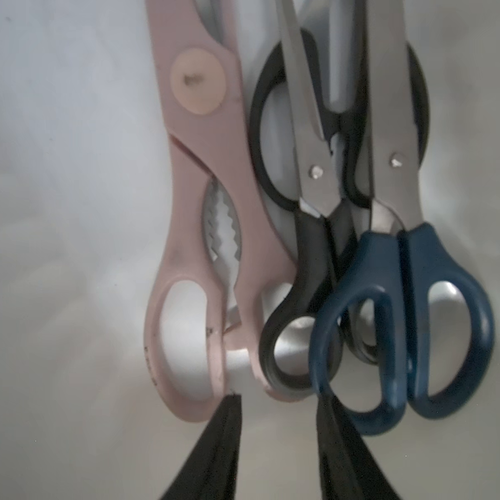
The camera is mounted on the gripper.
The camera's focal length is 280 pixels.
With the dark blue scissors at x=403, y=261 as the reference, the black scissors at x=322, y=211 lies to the left in the picture.
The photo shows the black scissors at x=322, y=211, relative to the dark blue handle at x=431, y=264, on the left.
